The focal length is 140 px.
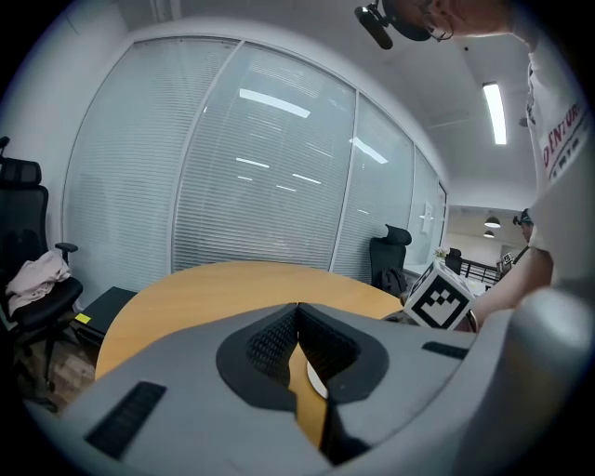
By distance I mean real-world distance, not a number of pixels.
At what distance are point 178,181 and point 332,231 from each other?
1033mm

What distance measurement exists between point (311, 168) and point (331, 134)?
346 mm

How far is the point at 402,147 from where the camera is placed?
124.3 centimetres

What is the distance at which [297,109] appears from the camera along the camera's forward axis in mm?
776

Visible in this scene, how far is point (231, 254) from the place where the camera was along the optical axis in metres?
0.785

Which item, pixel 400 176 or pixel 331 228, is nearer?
pixel 331 228

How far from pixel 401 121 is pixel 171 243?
2.543 m

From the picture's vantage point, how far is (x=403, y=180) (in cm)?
130.0

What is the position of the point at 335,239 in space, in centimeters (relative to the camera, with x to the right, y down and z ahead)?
(29.1, 3.0, 104.7)

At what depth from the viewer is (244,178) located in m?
0.747

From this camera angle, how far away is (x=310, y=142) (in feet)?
2.801

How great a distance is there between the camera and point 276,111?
73.3cm

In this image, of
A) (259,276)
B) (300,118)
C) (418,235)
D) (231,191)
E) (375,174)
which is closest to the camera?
(259,276)

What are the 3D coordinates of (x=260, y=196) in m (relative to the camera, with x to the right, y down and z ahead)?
(-0.214, -0.231, 0.799)

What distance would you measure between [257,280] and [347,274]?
856 mm

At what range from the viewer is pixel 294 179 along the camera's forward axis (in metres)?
0.859

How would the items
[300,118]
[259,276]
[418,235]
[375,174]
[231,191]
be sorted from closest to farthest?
1. [259,276]
2. [231,191]
3. [300,118]
4. [375,174]
5. [418,235]

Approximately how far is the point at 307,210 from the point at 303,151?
0.403 meters

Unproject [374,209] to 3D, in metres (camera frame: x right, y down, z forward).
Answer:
(0.699, -0.235, 1.166)

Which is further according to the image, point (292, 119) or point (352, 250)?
point (352, 250)

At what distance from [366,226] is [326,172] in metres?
0.589

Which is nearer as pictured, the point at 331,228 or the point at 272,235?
the point at 272,235

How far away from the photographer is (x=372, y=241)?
3.714ft
